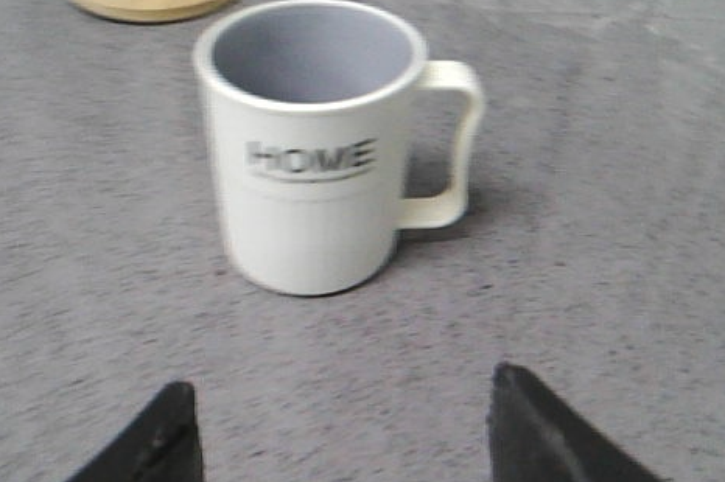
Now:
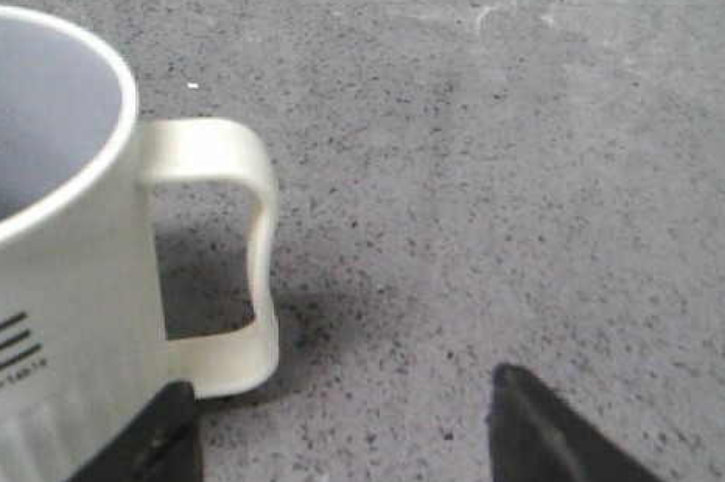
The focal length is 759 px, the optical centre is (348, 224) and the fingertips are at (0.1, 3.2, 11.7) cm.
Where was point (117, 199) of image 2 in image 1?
[404, 101]
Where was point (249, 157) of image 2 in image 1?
[474, 81]
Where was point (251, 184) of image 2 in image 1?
[472, 95]
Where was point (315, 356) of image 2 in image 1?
[477, 220]
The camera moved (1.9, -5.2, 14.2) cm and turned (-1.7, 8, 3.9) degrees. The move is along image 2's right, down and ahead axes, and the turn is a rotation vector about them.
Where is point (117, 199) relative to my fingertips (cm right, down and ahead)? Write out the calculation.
In image 1: (404, 101)
Lens distortion: small
Without the rotation = (404, 101) rotated by (1.7, -8, -3.9) degrees = (289, 78)
Disparity in x = 289 − 117 = 172 px
Pixels from centre = 289 − 348 = -59 px
Depth = (focal length × move right − pixels from centre × move ahead) / disparity = (759 × 1.9 − (-59) × 14.2) / 172 = (1442.1 − (-837.8)) / 172 = 2279.9 / 172 = 13.3 cm
Right of the camera = (x − centre x) × depth / focal length = (117 − 348) × 13.3 / 759 = -4.0 cm
Down from the camera = (y − centre y) × depth / focal length = (199 − 224) × 13.3 / 759 = -0.4 cm
Offset = (right, down, depth) − fingertips = (-4.0, -0.4, 13.3) − (0.1, 3.2, 11.7) = (-4.1, -3.6, 1.6) cm
Between the fingers? no
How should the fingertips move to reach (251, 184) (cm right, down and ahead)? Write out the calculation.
In image 1: (472, 95)
Lens distortion: small
Without the rotation = (472, 95) rotated by (1.7, -8, -3.9) degrees = (356, 69)
Disparity in y = 69 − 184 = -115 px
Pixels from centre = 69 − 224 = -155 px
Depth = (focal length × move down − pixels from centre × move ahead) / disparity = (759 × (-5.2) − (-155) × 14.2) / (-115) = (-3946.8 − (-2201)) / (-115) = -1745.8 / (-115) = 15.2 cm
Right of the camera = (x − centre x) × depth / focal length = (251 − 348) × 15.2 / 759 = -1.9 cm
Down from the camera = (y − centre y) × depth / focal length = (184 − 224) × 15.2 / 759 = -0.8 cm
Offset = (right, down, depth) − fingertips = (-1.9, -0.8, 15.2) − (0.1, 3.2, 11.7) = (-2.0, -4.0, 3.5) cm
Between the fingers? no
